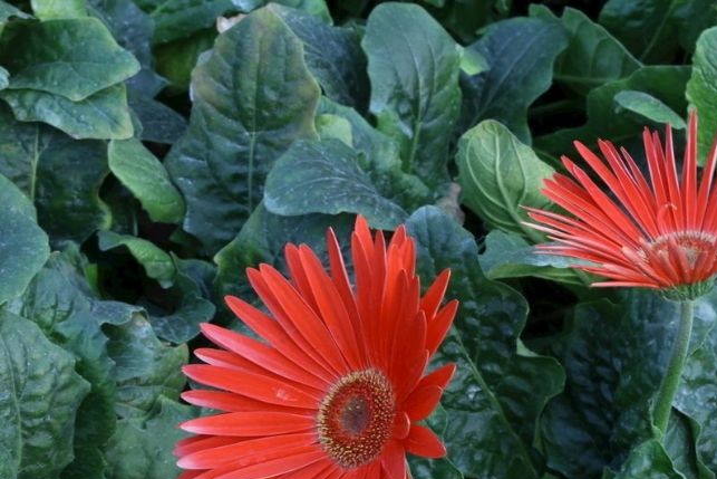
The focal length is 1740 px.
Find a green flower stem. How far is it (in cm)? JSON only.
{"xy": [674, 369], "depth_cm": 52.3}
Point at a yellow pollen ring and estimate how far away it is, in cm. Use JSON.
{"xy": [357, 418], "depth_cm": 50.3}
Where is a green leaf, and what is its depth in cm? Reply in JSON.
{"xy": [484, 363], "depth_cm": 61.4}
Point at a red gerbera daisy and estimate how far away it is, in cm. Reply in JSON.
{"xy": [319, 405], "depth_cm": 51.5}
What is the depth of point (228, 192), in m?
0.676
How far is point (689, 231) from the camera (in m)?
0.532
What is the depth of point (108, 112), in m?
0.658
